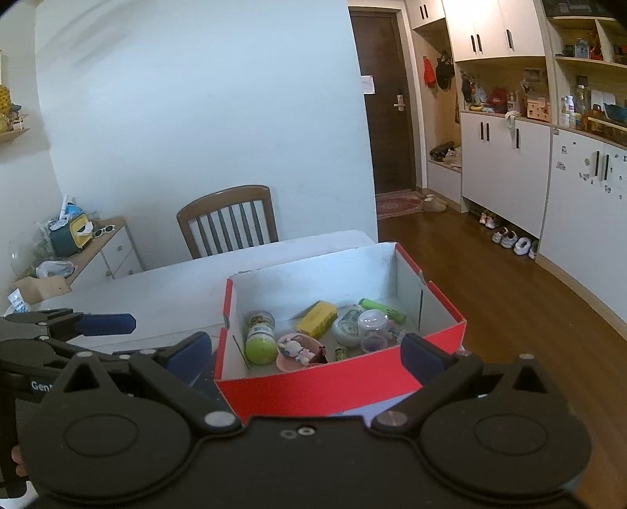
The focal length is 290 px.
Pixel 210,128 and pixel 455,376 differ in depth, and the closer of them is pixel 455,376.
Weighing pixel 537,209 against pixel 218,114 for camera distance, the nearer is pixel 218,114.
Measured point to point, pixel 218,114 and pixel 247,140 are 0.186 m apart.
